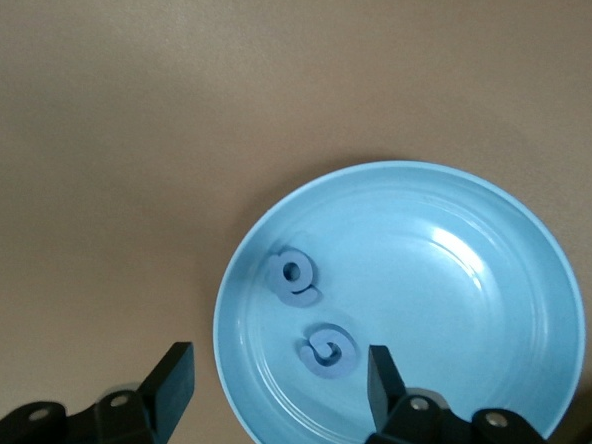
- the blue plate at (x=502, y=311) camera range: 21.8 centimetres
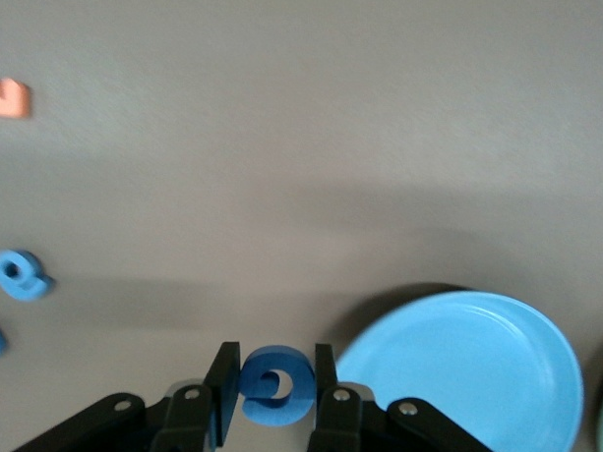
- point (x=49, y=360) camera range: 25.5 centimetres
